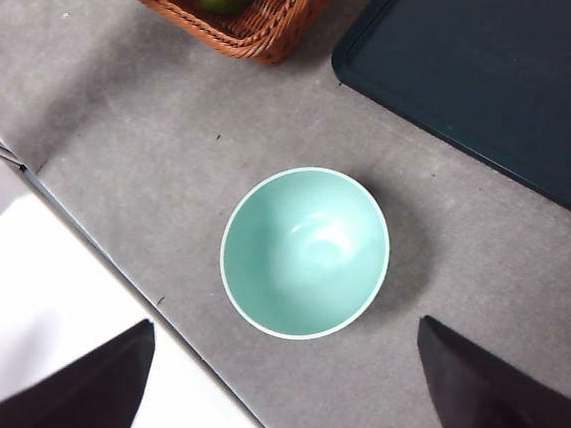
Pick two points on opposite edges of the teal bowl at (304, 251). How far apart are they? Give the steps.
Physical size ~ 12.0 cm
Edges: (304, 168), (304, 339)
Size in the image = 339 - 168 = 171 px
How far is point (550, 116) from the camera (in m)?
0.33
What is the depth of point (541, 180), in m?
0.31
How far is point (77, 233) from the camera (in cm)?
44.3
